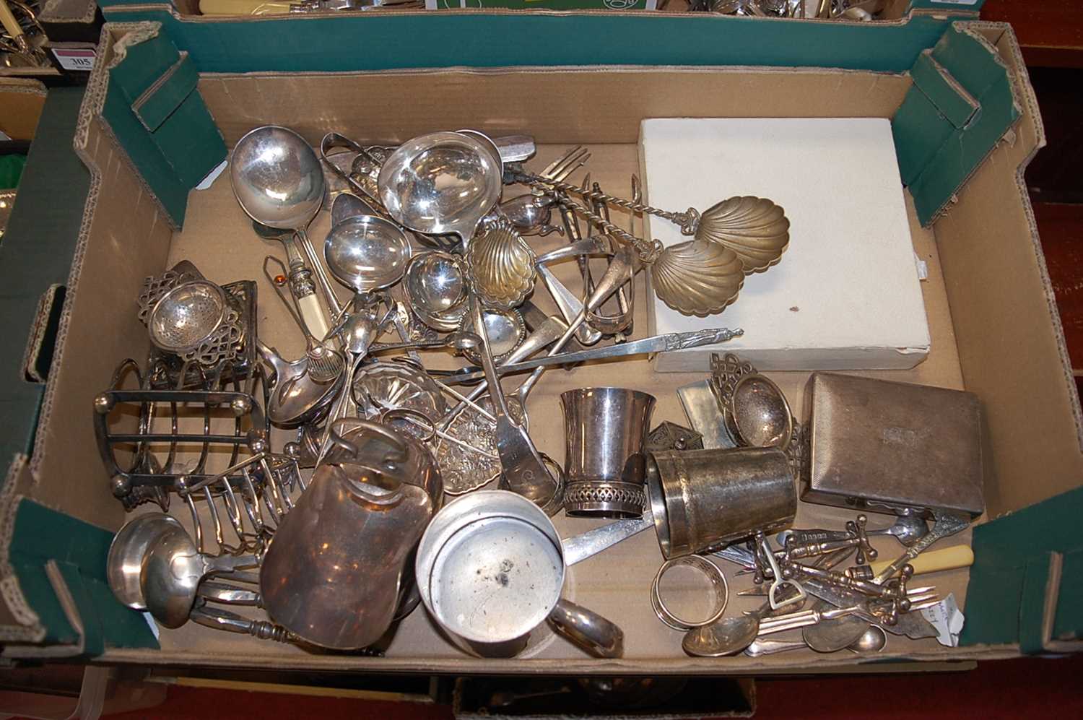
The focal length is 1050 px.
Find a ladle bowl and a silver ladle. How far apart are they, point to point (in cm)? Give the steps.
Ladle bowl: pixel (441, 183), depth ≈ 72.6 cm
Silver ladle: pixel (281, 188), depth ≈ 73.2 cm
Difference in the image plane ≈ 11.2 cm
Depth difference = 73.2 - 72.6 = 0.6 cm
Total distance = √(difference in the image plane² + depth difference²) = √(11.2² + 0.6²) = 11.2 cm
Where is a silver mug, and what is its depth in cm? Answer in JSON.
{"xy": [718, 496], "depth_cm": 62.6}
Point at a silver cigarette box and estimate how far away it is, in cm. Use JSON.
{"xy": [892, 446], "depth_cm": 66.5}
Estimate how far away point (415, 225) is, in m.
0.724
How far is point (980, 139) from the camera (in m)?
0.691
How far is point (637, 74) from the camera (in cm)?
72.0
